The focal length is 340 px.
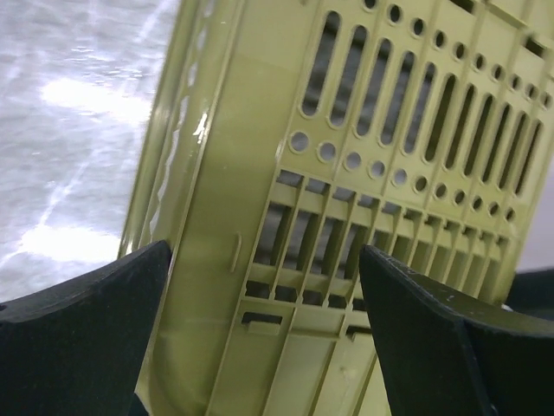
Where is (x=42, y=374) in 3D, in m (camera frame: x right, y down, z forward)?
(-0.049, 0.035, 0.071)

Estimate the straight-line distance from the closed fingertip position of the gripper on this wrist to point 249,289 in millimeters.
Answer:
31

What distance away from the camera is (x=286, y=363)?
182 millimetres

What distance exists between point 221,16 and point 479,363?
15.3cm

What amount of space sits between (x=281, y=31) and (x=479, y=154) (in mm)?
140

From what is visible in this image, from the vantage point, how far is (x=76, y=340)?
0.269 feet

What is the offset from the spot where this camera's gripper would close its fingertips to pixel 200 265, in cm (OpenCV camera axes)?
(-3.0, 0.8, 1.0)

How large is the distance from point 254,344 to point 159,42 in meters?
0.242

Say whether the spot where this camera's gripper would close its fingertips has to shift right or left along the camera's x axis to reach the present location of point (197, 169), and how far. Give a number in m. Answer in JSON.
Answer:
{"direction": "left", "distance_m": 0.029}

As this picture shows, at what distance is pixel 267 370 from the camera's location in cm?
17.9

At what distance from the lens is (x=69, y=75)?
0.255m

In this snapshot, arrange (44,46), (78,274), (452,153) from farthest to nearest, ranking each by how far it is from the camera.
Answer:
1. (78,274)
2. (44,46)
3. (452,153)

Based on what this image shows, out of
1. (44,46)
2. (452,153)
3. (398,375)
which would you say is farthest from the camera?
(44,46)

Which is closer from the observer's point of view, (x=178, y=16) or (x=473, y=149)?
(x=473, y=149)

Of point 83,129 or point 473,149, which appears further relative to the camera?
point 83,129

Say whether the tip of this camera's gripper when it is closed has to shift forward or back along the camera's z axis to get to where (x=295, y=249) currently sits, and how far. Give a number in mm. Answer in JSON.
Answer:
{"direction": "forward", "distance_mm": 28}

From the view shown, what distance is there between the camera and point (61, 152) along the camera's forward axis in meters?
0.261

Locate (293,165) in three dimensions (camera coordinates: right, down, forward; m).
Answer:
(0.008, -0.021, 0.165)

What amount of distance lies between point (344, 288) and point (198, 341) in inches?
3.20

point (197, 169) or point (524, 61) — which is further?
point (524, 61)

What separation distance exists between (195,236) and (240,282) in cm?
3.2

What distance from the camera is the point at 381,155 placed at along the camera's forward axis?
181mm

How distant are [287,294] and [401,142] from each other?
0.335ft

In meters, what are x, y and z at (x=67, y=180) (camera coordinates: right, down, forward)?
(-0.165, -0.023, 0.266)

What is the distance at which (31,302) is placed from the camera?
3.16 inches

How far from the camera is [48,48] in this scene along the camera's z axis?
248 mm

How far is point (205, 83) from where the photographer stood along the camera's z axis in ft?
0.481
